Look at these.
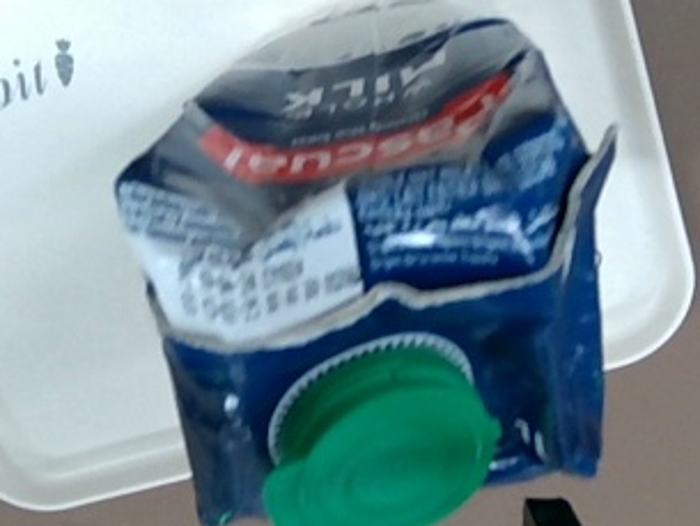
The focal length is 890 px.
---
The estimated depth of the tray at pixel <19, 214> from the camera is 0.33 metres.
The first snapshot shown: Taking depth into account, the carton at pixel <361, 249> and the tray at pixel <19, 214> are 0.25 metres apart.
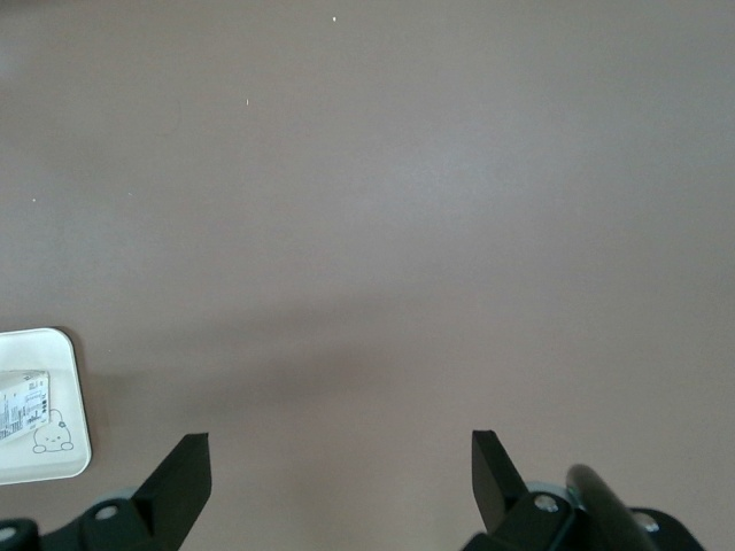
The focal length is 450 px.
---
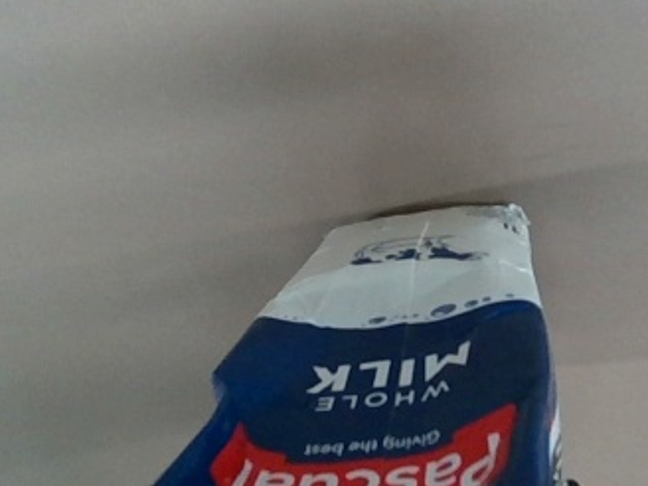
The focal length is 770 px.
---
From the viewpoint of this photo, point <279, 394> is 0.15 metres away.
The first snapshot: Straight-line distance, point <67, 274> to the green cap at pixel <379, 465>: 0.25 metres.
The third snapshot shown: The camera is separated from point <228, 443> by 0.14 metres.
